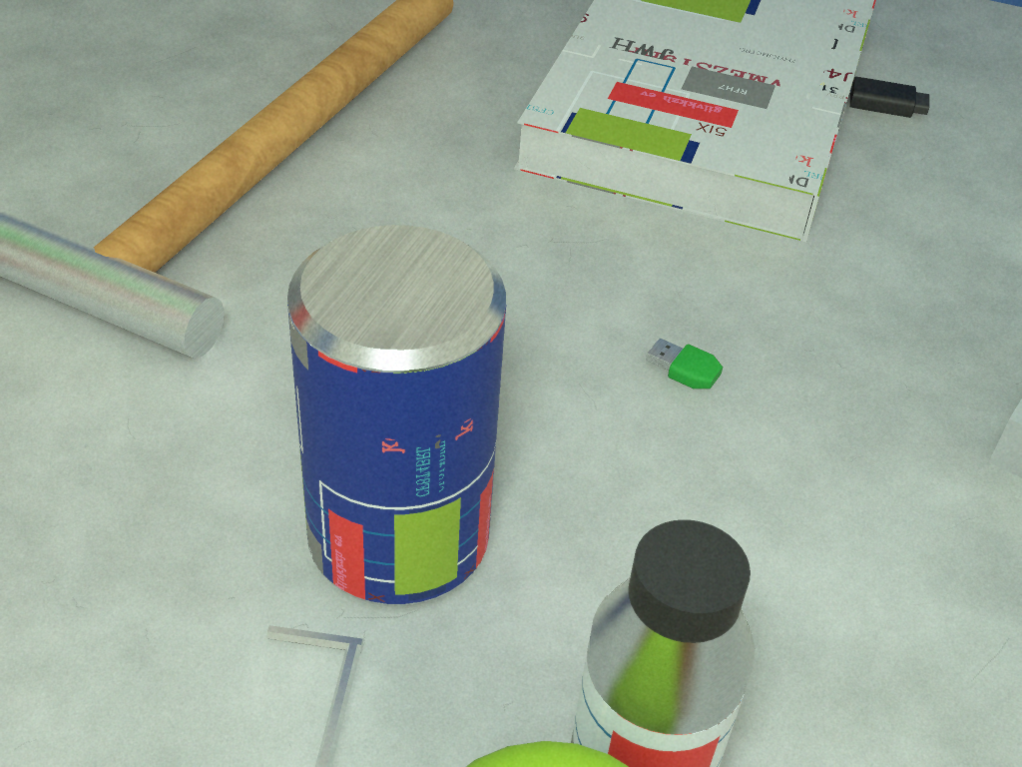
the bottle near x=670, y=652 z-depth: 33 cm
measured distance the can near x=397, y=408 to the hammer near x=202, y=198: 24 cm
closer to camera (the can near x=397, y=408 vs the surface at x=849, y=122): the can near x=397, y=408
